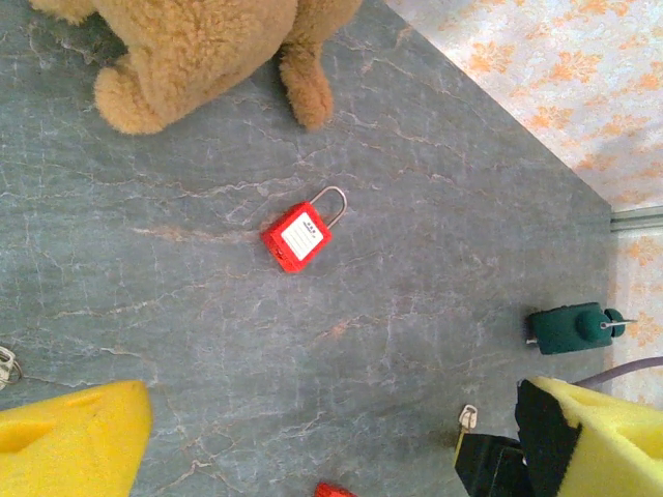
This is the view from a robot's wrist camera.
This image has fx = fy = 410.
**Spin the picture a full turn in its own plane. Which side of the brown teddy bear seen at [194, 49] is the red padlock seen at [295, 238] on then, right or left?**
right

**Suppose the gripper picks items starting from the bottom of the frame and working up. Which of the red padlock seen at [295, 238] or the brown teddy bear seen at [194, 49] does it pick first?**
the red padlock

**Which of the red padlock seen at [295, 238] or the brown teddy bear seen at [194, 49] does not have the other one to its right, from the camera's view?**
the red padlock

**If this scene were split into depth-ordered layers for compositing, would the layer for the brown teddy bear seen at [194, 49] sit above the layer for the red padlock seen at [295, 238]?**
yes

**Suppose a lens blur is added that grows stronger with distance from the camera. Which of the brown teddy bear seen at [194, 49] or the red padlock seen at [295, 238] would be more blurred?**
the red padlock

